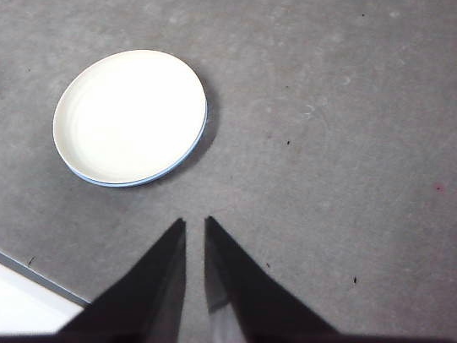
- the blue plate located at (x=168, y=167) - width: 20cm
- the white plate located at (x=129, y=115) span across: 20cm
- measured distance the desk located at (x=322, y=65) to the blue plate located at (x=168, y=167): 25cm
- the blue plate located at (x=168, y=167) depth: 44cm
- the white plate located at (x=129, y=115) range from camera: 51cm
